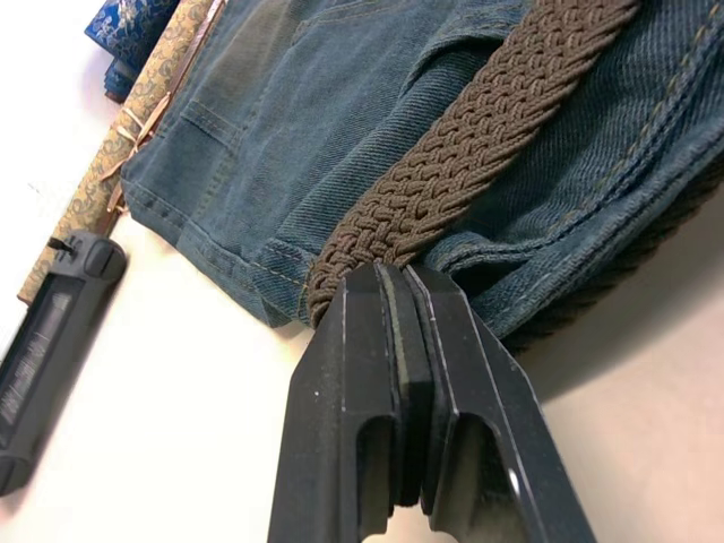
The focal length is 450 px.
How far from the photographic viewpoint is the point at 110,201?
1.511ft

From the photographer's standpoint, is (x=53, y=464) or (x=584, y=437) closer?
(x=584, y=437)

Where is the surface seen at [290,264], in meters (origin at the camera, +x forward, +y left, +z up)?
(0.148, 0.023, 0.002)

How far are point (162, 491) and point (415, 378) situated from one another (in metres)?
0.186

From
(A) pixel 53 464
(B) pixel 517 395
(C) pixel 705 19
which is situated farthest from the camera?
(A) pixel 53 464

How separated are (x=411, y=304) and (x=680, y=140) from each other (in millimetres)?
62

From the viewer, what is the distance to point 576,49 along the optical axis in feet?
0.312

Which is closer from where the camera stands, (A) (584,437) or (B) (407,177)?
(A) (584,437)

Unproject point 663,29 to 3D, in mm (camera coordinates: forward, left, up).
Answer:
(87, -60, 48)

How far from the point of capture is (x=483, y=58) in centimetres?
12.7

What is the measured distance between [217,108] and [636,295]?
0.290m

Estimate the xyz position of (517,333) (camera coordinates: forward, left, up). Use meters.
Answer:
(0.096, -0.034, -0.014)

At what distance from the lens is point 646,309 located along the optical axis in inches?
3.46

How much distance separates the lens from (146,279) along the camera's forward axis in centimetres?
32.8

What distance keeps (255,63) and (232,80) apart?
0.020m

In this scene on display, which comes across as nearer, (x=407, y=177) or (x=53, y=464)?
(x=407, y=177)

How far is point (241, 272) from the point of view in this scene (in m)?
0.206

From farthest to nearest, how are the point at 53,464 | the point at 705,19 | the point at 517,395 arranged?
the point at 53,464 → the point at 705,19 → the point at 517,395

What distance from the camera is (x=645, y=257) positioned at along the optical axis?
0.089 meters

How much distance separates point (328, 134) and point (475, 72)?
0.283 feet

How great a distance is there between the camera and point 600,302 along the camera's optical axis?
0.092 metres

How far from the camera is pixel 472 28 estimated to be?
12.7cm
